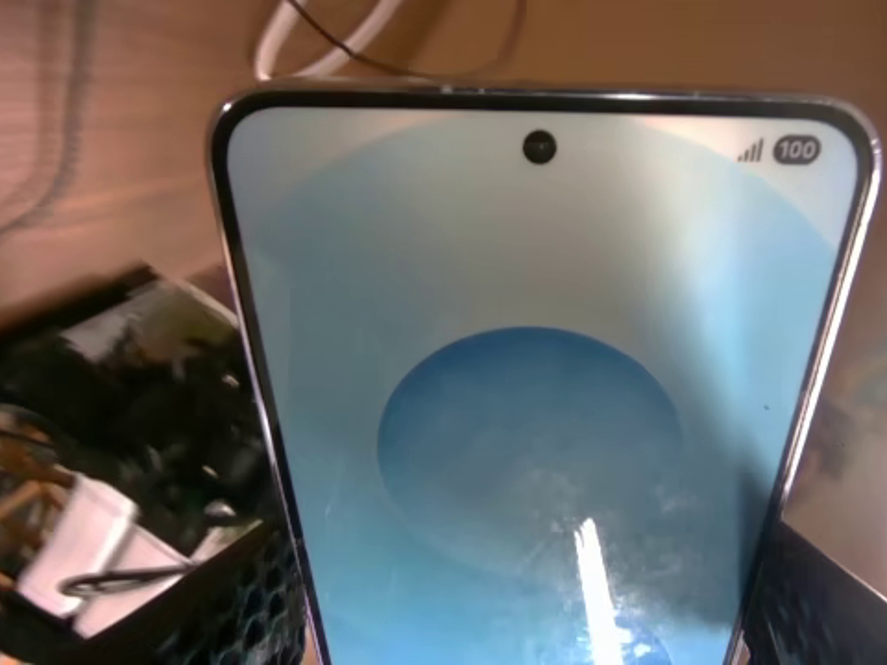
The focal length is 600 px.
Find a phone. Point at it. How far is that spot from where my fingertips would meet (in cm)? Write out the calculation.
Where the fingertips would meet: pixel (521, 546), depth ≈ 9.5 cm
Phone: pixel (546, 266), depth ≈ 6.7 cm
Ahead = object depth - fingertip depth = 6.7 - 9.5 = -2.8 cm
Right of the fingertips ≈ 0.3 cm
Down from the fingertips ≈ -4.1 cm
Total distance = sqrt(ahead^2 + right^2 + down^2) = sqrt((-2.8)^2 + 0.3^2 + (-4.1)^2) = 5.0 cm
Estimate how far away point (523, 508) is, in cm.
8.2
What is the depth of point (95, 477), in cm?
44.8
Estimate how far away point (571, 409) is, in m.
0.075
